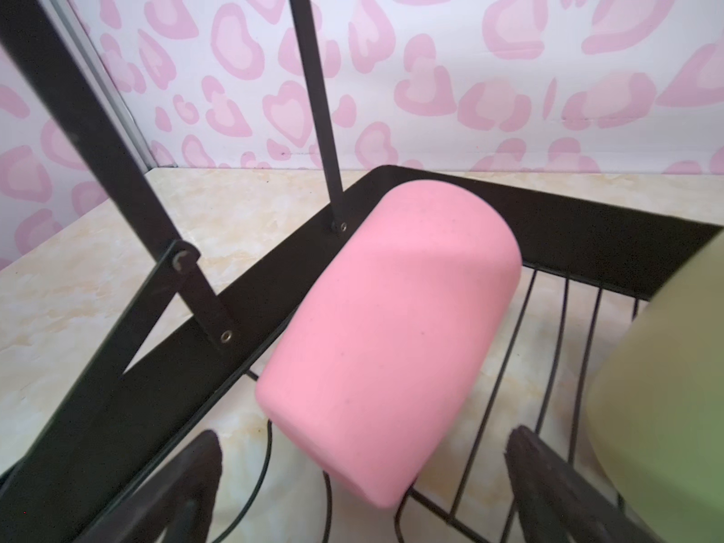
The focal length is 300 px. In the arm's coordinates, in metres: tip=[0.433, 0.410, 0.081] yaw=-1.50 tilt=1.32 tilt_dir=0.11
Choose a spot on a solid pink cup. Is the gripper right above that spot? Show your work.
Solid pink cup: pixel (371, 372)
Going straight down, the gripper lands at: (381, 510)
Error right in the image ≈ 0.006 m (measured in the arm's xy plane; from this camera angle, the point appears left of the landing spot)
Error up in the image ≈ 0.016 m
Image right, in the arm's axes = (cos(yaw), sin(yaw)) = (cos(-1.50), sin(-1.50)) = (0.071, -0.997)
Image up, in the arm's axes = (-sin(yaw), cos(yaw)) = (0.997, 0.071)
Move = error right × image right + error up × image up = 0.006 × (0.071, -0.997) + 0.016 × (0.997, 0.071) = (0.016, -0.005) m
Target = tip + move = (0.433, 0.410) + (0.016, -0.005) = (0.449, 0.405) m
Length of the move = √(0.016² + (-0.005)²) = 0.017 m
Lined up (within 0.02 m)? 0.017 < 0.02, so yes
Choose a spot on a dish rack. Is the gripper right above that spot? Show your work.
Dish rack: pixel (124, 415)
Going straight down, the gripper lands at: (381, 510)
Error right in the image ≈ -0.094 m
Error up in the image ≈ 0.019 m
Image right, in the arm's axes = (cos(yaw), sin(yaw)) = (cos(-1.50), sin(-1.50)) = (0.071, -0.997)
Image up, in the arm's axes = (-sin(yaw), cos(yaw)) = (0.997, 0.071)
Move = error right × image right + error up × image up = -0.094 × (0.071, -0.997) + 0.019 × (0.997, 0.071) = (0.012, 0.095) m
Target = tip + move = (0.433, 0.410) + (0.012, 0.095) = (0.445, 0.505) m
Length of the move = √(0.012² + 0.095²) = 0.096 m
Lined up (within 0.02 m)? 0.096 ≥ 0.02, so no
